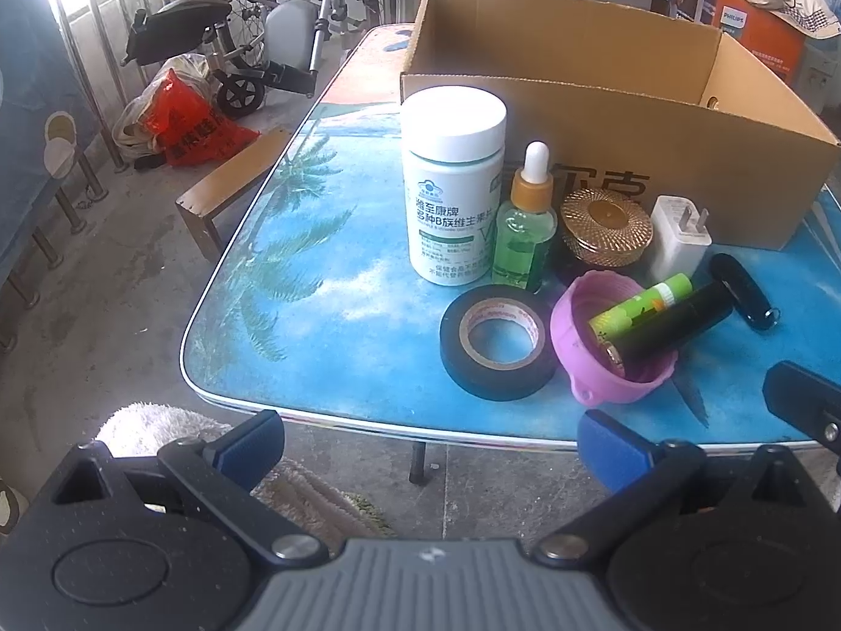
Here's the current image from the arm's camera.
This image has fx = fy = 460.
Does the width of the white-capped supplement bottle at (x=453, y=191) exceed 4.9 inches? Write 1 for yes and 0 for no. 0
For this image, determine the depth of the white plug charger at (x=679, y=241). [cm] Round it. 24
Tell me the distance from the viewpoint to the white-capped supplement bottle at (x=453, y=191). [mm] 220
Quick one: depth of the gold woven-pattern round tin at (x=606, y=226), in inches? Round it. 10
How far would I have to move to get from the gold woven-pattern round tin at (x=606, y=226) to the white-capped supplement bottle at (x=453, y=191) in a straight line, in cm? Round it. 10
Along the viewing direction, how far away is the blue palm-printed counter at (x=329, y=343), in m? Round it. 0.26
